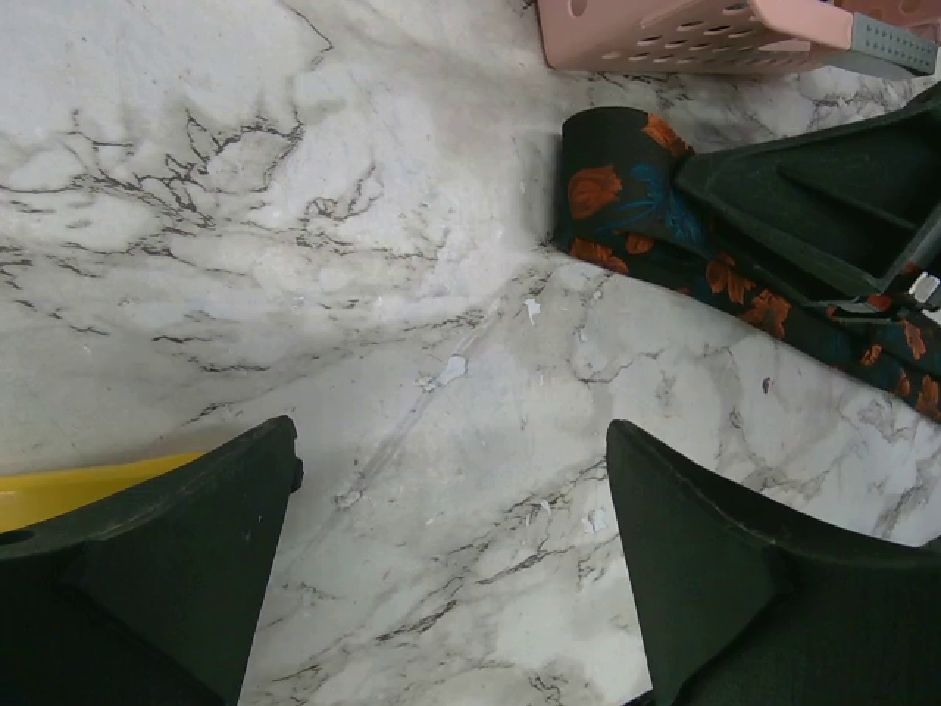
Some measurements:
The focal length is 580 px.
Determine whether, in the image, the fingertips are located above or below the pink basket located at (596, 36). below
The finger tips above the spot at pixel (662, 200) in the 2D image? no
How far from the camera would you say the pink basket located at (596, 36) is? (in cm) ~19.0 cm
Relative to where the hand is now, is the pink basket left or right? right
